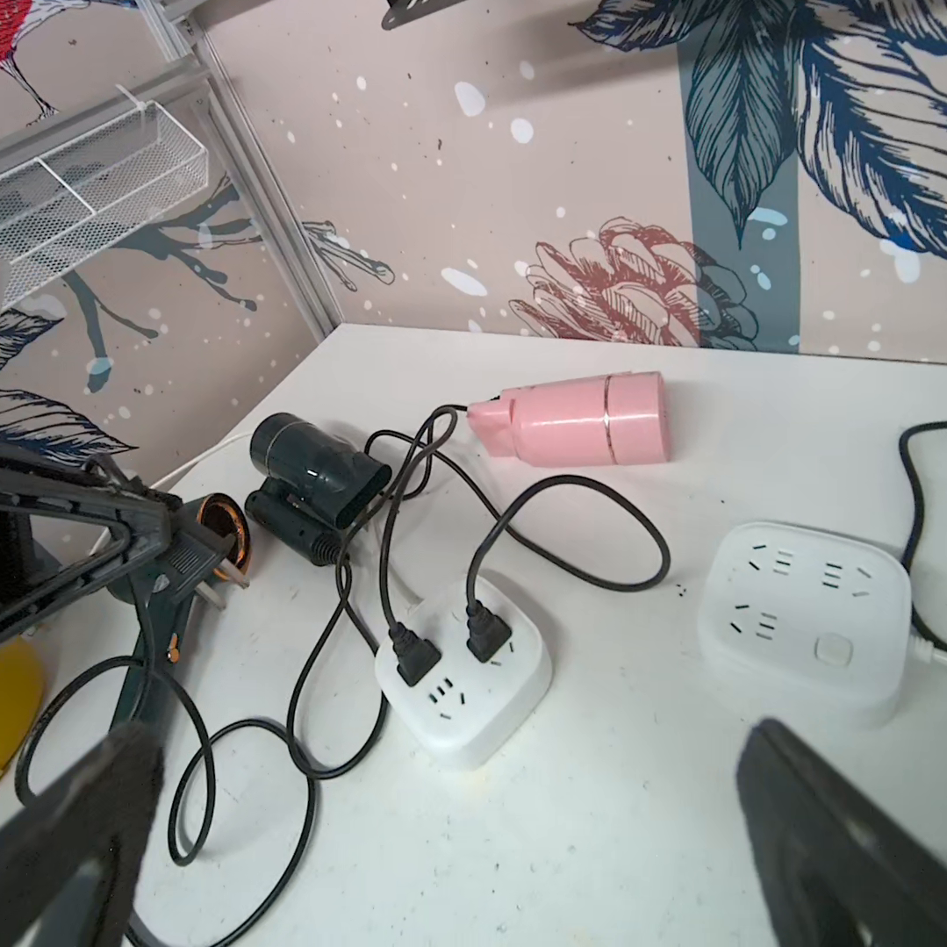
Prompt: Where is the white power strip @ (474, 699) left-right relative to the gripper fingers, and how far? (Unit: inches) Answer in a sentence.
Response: The side offset from the fingertips to the white power strip @ (474, 699) works out to 0.5 in right.

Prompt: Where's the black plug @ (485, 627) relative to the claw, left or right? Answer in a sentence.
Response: Relative to my fingers, the black plug @ (485, 627) is on my right.

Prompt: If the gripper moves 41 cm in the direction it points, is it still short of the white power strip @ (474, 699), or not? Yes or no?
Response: No

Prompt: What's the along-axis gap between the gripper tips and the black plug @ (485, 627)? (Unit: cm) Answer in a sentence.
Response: Projected onto the approach axis, the distance from the fingertips to the black plug @ (485, 627) comes to 20.9 cm.

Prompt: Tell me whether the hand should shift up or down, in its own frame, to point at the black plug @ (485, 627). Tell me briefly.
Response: Shift down.

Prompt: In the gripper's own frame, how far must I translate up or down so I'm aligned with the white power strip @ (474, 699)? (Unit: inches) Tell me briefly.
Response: Move 8.5 in down.

